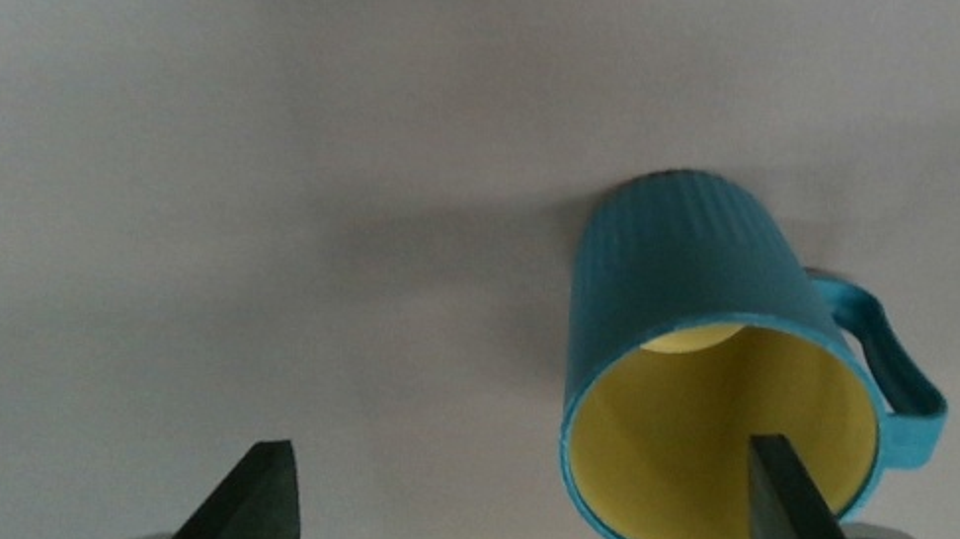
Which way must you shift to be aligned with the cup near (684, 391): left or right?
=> right
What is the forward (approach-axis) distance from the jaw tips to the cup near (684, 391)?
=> about 10.0 cm
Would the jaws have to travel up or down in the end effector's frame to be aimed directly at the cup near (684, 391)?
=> down
